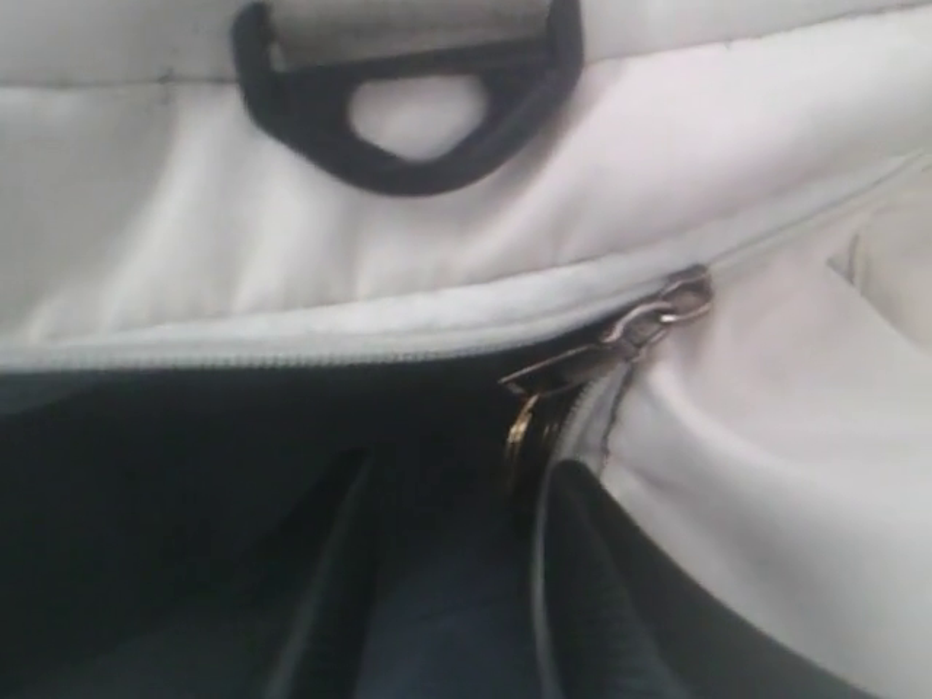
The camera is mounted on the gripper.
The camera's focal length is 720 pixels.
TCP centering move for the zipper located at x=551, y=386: 0.017 meters to the right, 0.014 meters up
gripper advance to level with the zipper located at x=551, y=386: 0.018 meters
